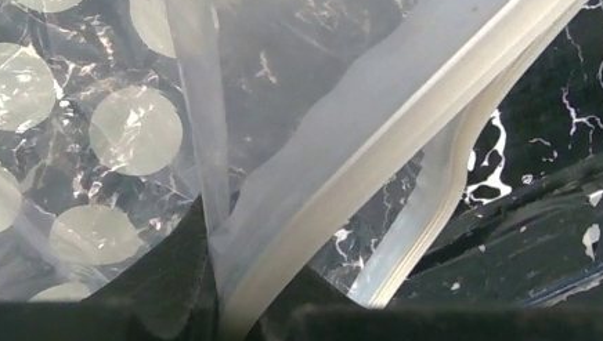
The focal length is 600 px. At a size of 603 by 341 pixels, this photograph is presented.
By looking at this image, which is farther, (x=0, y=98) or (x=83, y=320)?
(x=0, y=98)

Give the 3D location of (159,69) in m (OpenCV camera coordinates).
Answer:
(-0.057, -0.040, 0.233)

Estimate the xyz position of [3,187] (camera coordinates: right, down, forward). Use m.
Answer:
(-0.127, 0.007, 0.242)

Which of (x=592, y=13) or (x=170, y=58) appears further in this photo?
(x=592, y=13)

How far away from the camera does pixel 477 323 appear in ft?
0.12

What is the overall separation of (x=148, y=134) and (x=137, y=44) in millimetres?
38

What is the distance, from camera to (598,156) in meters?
0.35

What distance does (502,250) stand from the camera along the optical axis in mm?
375

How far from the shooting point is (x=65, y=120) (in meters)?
0.23

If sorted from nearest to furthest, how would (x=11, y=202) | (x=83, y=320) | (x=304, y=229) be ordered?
(x=83, y=320), (x=304, y=229), (x=11, y=202)

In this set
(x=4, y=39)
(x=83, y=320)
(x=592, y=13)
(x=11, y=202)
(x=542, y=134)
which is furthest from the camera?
(x=542, y=134)

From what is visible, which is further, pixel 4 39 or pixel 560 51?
pixel 560 51

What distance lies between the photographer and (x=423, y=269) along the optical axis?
365mm

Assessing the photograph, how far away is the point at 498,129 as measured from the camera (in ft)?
1.06

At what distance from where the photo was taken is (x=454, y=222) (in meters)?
0.35

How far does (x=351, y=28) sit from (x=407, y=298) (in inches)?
7.54

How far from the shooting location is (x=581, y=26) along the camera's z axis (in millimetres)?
303

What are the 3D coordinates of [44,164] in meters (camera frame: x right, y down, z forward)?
(-0.108, -0.002, 0.242)

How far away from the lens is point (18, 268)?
0.26 metres

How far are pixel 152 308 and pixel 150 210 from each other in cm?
18.9

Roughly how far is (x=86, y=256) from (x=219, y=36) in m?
0.11

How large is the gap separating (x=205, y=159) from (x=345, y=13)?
0.09 metres

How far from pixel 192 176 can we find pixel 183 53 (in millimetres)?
54
